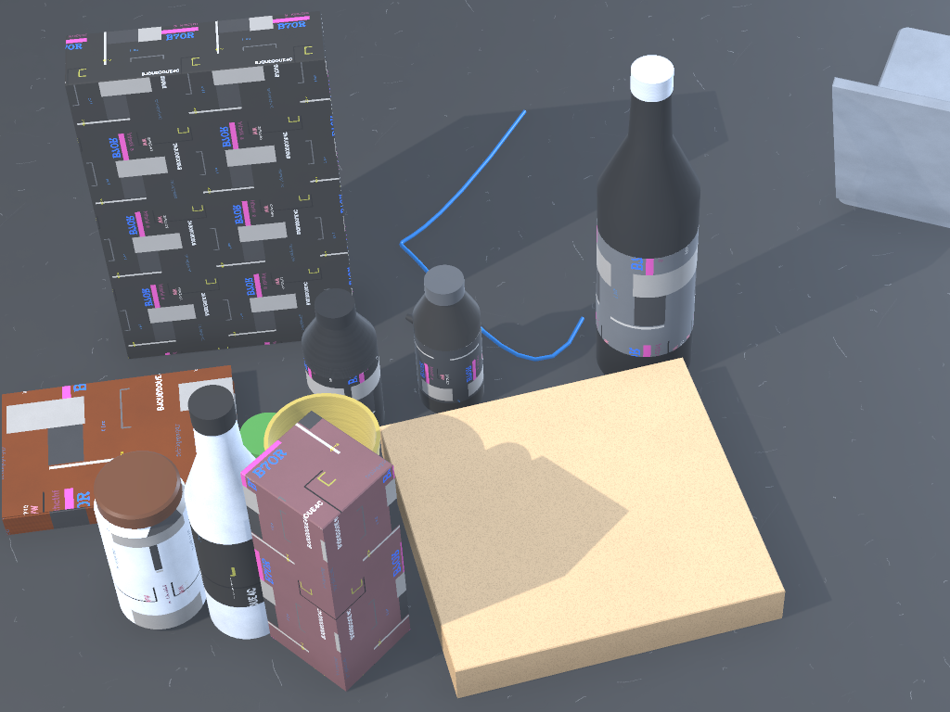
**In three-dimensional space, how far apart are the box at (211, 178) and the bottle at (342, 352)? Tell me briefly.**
Roughly 0.16 meters in a straight line.

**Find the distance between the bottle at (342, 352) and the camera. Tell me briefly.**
It's roughly 1.67 meters from the lens.

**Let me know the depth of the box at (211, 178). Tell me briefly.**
The depth is 1.67 meters.

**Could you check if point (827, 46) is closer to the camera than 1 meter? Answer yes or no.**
No.

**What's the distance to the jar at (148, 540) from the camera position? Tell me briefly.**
Roughly 1.55 meters.

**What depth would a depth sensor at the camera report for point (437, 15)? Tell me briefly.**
Approximately 2.07 meters.

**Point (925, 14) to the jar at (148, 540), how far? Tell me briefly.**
Roughly 0.92 meters.

